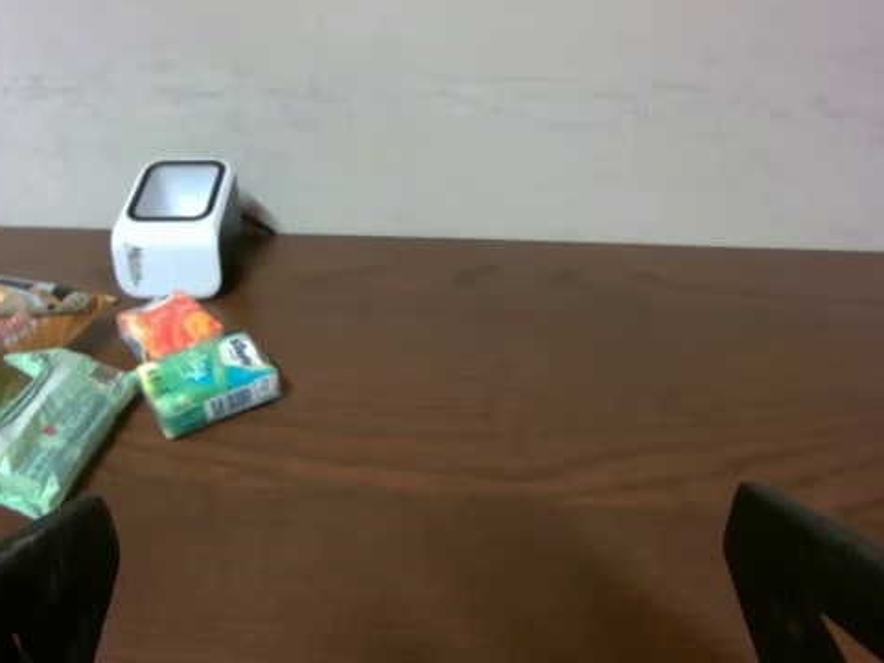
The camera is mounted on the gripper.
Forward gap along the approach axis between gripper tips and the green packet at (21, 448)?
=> 17.5 centimetres
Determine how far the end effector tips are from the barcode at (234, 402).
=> 28.7 centimetres
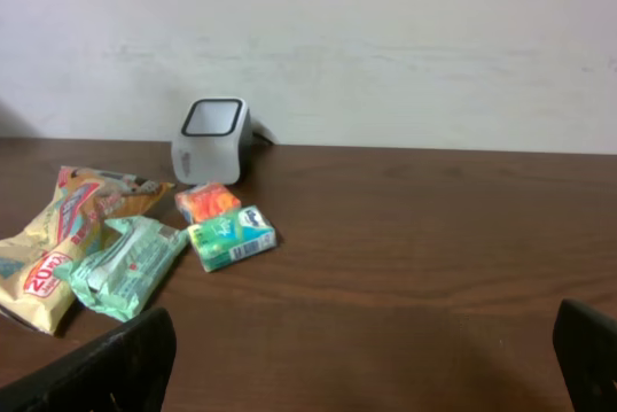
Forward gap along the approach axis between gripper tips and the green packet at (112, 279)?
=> 17.4 centimetres
